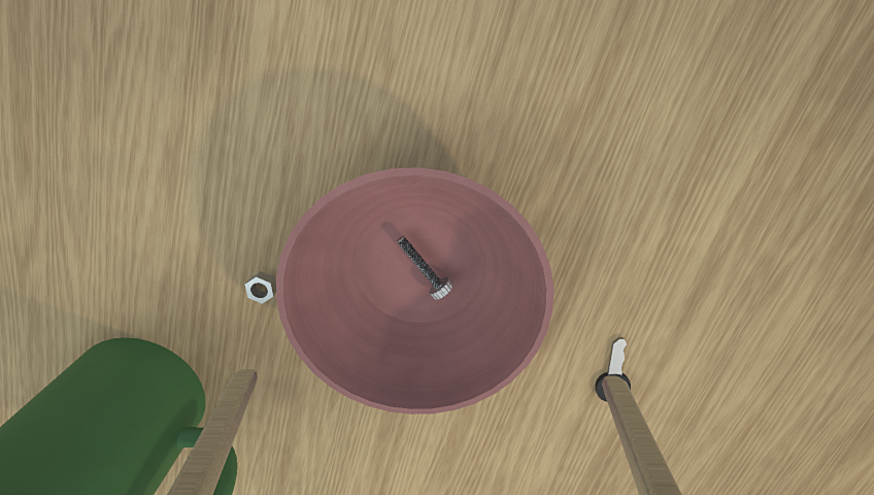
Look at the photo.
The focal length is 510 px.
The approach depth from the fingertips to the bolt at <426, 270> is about 11.1 cm.
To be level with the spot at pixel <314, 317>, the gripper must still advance 9.6 cm.
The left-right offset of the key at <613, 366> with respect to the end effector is 9.5 cm to the right.
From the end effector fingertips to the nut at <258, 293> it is 16.1 cm.
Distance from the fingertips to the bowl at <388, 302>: 13.6 cm.
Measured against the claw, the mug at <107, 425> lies left.
